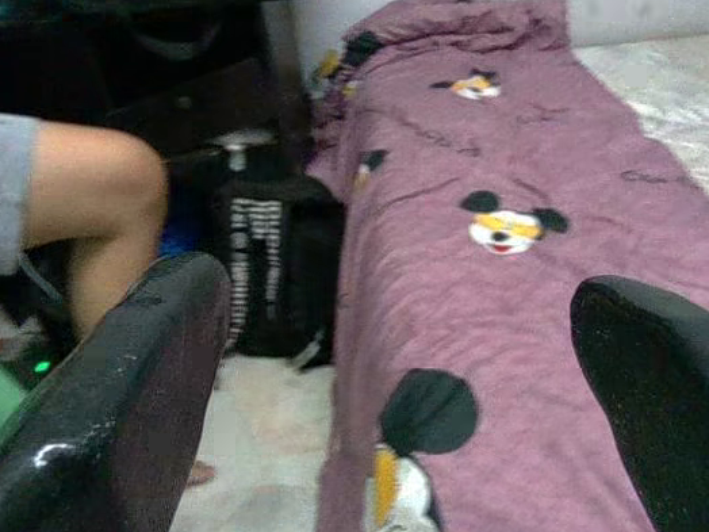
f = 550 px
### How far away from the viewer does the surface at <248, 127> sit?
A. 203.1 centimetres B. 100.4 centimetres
B.

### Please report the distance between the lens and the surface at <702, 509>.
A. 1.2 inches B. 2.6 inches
B.

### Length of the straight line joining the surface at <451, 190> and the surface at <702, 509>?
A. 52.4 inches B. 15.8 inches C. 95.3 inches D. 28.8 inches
D.

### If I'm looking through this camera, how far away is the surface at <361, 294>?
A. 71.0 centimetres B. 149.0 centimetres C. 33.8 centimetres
A.

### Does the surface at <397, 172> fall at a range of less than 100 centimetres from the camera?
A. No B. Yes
B.

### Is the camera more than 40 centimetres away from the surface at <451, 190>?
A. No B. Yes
B.

